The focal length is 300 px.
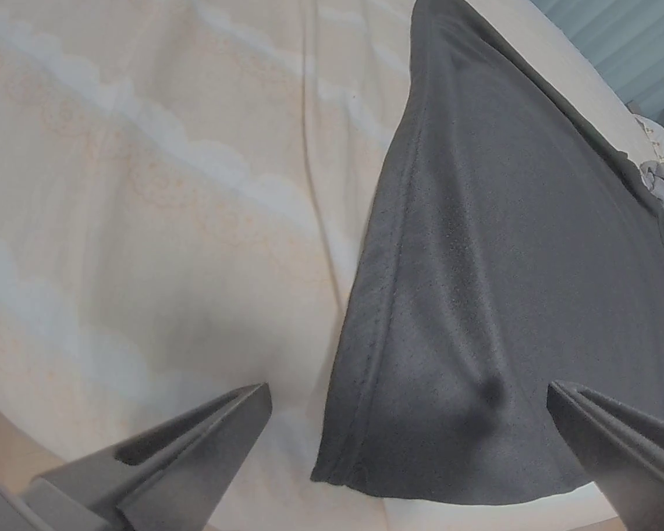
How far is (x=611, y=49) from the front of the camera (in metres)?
0.849

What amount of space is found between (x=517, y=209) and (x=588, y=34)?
167.8 centimetres

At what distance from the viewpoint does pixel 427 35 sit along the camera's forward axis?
188 mm

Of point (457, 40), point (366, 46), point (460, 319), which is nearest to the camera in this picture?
point (460, 319)

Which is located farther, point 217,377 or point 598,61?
point 598,61

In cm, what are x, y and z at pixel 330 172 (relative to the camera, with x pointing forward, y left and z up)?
(12.6, 0.1, 3.9)

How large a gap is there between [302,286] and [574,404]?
97 mm

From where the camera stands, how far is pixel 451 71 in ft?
0.618

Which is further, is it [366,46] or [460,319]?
[366,46]

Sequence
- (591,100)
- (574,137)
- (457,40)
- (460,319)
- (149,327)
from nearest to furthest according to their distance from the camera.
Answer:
1. (149,327)
2. (460,319)
3. (457,40)
4. (574,137)
5. (591,100)

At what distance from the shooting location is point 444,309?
0.392 feet

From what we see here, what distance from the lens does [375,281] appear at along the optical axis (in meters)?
0.116

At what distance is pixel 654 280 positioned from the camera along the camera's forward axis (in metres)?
0.253

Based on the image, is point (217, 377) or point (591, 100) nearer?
point (217, 377)

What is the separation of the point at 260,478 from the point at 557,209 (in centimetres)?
25.9

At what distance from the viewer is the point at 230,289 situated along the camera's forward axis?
10.3 centimetres

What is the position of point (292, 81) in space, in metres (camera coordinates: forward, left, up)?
(0.139, 0.024, 0.092)

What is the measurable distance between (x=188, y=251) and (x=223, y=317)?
0.082 feet

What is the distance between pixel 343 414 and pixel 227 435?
0.038 m

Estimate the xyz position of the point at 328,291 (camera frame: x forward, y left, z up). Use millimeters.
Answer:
(115, 1, -10)

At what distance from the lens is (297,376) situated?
4.04 inches

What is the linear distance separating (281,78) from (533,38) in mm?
599

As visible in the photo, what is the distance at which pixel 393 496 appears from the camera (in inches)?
3.78
